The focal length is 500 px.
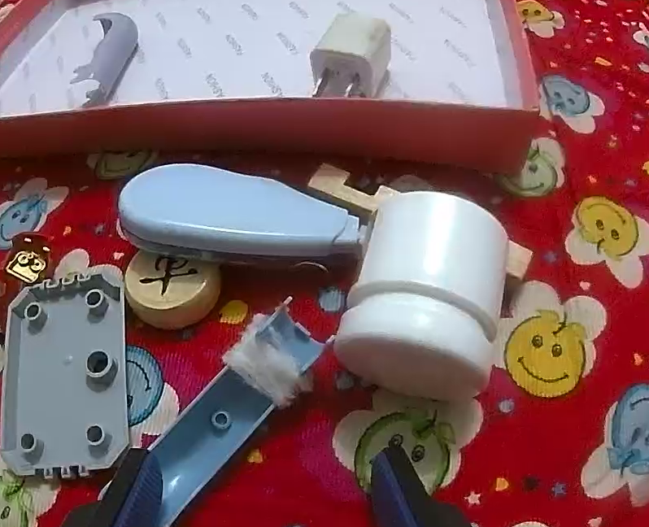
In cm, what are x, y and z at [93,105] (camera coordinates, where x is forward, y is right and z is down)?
(21.8, -11.0, -8.1)

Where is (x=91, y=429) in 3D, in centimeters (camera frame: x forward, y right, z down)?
(12.9, -6.8, 4.7)

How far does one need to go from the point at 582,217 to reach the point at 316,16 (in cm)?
16.5

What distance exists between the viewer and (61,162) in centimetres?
20.3

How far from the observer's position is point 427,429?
130 mm

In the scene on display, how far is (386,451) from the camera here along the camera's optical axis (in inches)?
4.33

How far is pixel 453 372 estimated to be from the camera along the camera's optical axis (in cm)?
11.4

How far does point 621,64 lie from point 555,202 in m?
0.121

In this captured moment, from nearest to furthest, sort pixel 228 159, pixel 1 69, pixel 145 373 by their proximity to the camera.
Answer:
pixel 145 373, pixel 228 159, pixel 1 69

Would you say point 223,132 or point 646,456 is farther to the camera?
point 223,132

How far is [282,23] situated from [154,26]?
78mm

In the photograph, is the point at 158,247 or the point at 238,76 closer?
the point at 158,247

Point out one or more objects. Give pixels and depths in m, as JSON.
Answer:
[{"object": "wooden disc", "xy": [172, 281], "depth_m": 0.149}, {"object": "blue scoop", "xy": [228, 420], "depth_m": 0.128}, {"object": "box", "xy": [237, 123], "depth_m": 0.171}, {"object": "grey plate", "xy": [66, 379], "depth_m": 0.141}, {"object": "blue clipper", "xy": [220, 216], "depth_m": 0.149}, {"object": "white jar", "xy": [424, 306], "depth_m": 0.113}]

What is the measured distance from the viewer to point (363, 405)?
0.136 m

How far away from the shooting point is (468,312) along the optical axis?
114mm

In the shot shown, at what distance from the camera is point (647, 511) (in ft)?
0.350

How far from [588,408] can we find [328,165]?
11.5cm

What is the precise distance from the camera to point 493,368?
138 millimetres
